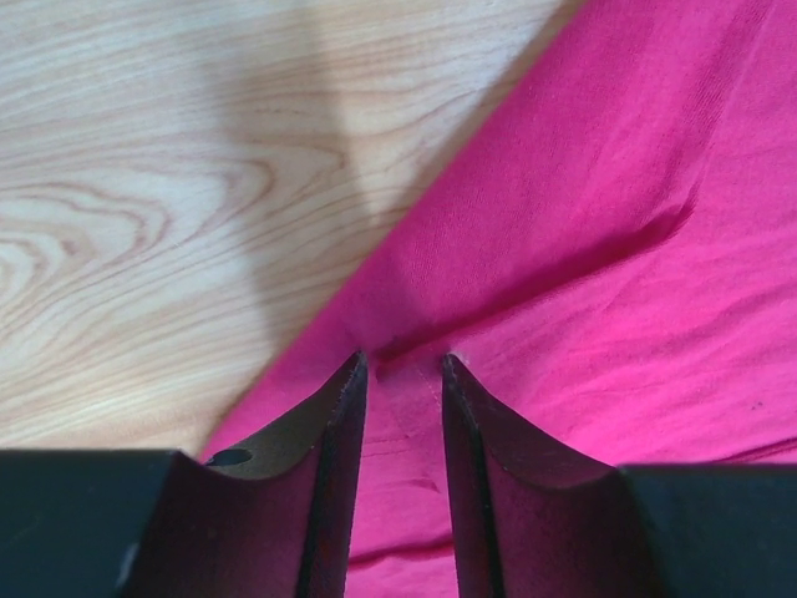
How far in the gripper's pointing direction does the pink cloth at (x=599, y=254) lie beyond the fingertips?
Along where the gripper points, the separation between its tips and the pink cloth at (x=599, y=254) is 2.2 cm.
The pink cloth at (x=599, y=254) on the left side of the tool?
No.
